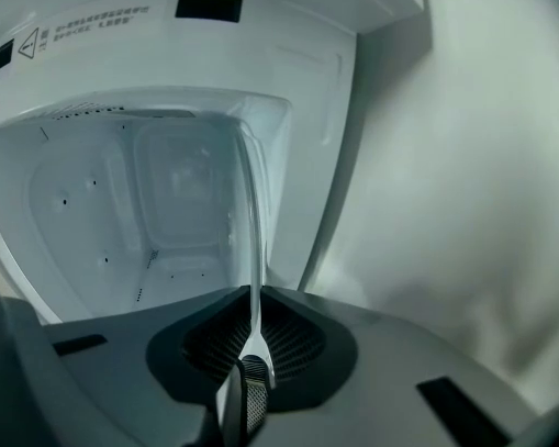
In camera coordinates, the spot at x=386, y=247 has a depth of 81 mm.
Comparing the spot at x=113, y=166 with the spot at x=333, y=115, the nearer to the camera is the spot at x=333, y=115.
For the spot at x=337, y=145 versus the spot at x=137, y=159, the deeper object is the spot at x=137, y=159.
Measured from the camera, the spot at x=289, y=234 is 89 mm away.
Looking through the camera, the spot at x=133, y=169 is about 209 mm away.
